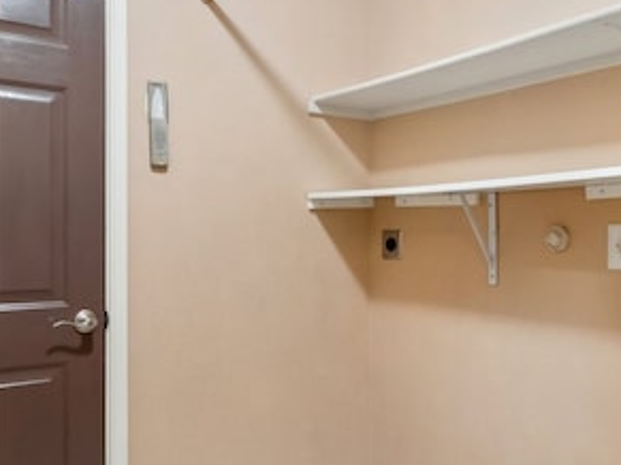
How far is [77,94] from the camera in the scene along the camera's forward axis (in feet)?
6.69

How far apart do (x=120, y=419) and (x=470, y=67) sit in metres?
1.60

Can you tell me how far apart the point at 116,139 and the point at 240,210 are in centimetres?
51

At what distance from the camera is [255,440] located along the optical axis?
7.86 feet

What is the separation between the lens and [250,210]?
7.82 ft

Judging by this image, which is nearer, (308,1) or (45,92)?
(45,92)

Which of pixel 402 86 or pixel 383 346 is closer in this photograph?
pixel 402 86

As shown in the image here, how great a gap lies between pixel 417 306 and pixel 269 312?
0.58m

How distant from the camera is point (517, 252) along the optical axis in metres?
2.07

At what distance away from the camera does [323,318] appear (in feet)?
8.42

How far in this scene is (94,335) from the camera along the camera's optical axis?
206 centimetres

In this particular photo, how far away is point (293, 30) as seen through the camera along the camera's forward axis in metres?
2.50

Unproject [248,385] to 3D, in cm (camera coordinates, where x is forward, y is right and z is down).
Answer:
(238, -23, 58)

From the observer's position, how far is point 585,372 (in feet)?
6.08

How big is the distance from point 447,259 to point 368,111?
0.71m

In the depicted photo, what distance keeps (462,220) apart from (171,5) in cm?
128

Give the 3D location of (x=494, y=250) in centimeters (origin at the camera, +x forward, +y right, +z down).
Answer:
(213, 63, 7)

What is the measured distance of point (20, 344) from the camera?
194 cm

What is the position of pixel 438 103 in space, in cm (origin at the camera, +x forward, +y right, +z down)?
(237, 49, -48)

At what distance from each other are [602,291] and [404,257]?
866mm
